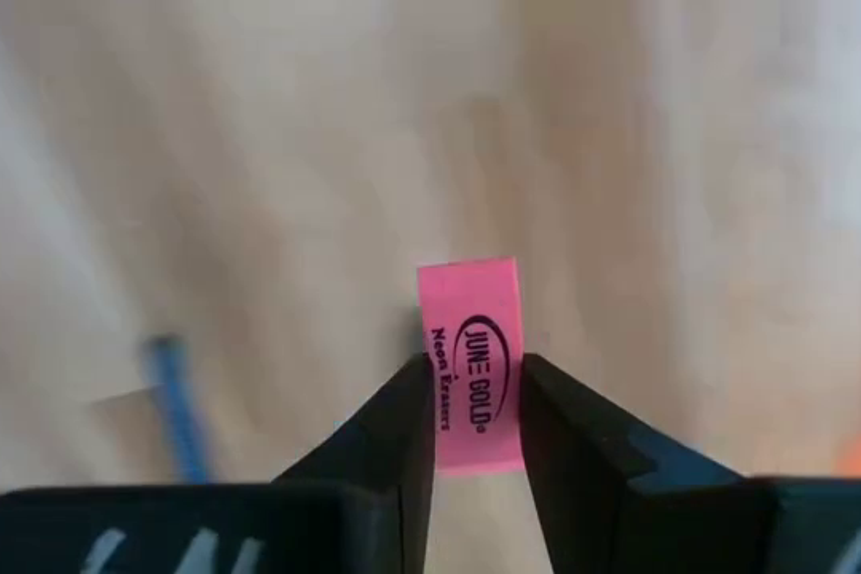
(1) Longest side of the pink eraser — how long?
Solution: Around 1.7 in
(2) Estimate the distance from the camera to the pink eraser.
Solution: Around 3.8 in
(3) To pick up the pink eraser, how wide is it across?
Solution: Around 0.7 in
